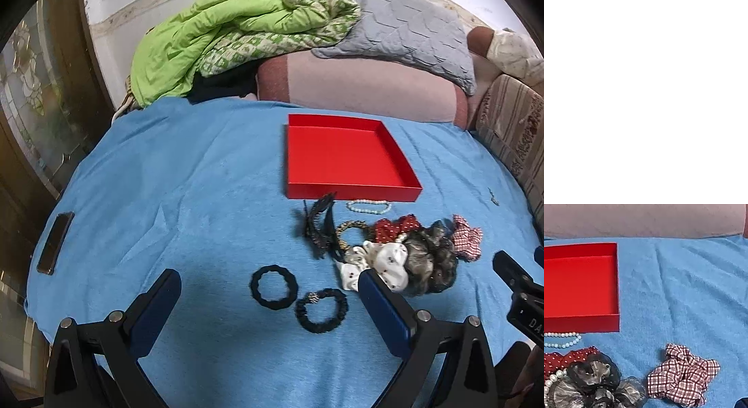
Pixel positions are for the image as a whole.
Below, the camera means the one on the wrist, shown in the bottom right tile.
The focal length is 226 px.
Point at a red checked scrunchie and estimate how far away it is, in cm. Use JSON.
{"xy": [683, 376], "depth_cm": 25.9}
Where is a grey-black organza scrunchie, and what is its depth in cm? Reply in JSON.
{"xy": [593, 400], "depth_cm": 21.5}
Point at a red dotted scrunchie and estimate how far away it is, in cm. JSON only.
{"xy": [560, 361], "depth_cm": 26.8}
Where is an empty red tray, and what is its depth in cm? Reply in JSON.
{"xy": [556, 289], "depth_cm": 39.9}
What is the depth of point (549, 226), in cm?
57.2
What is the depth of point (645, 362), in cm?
30.3
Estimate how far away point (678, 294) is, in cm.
40.8
